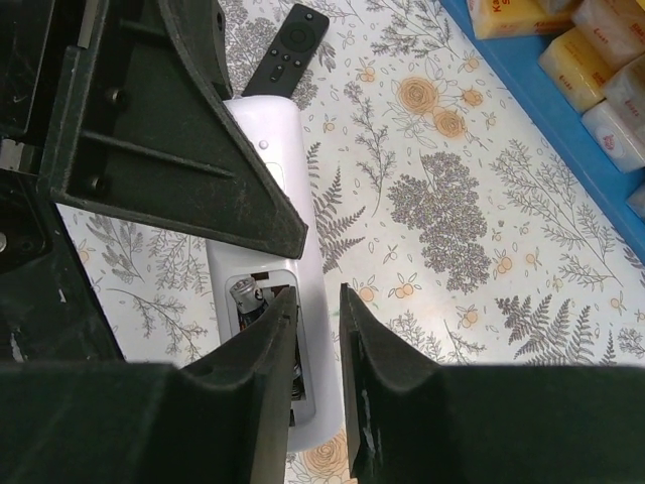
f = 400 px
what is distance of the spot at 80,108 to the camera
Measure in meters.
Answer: ~0.12 meters
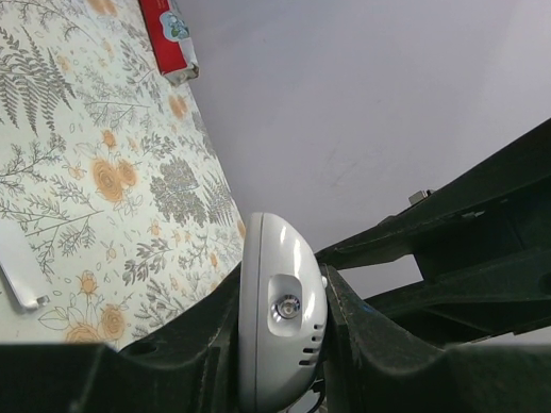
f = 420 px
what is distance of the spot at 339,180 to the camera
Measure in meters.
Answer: ~0.79 meters
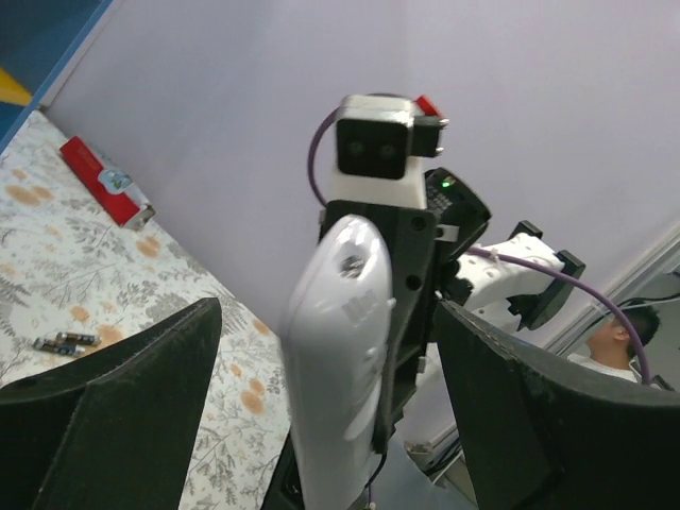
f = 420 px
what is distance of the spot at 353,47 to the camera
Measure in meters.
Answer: ~0.75 meters
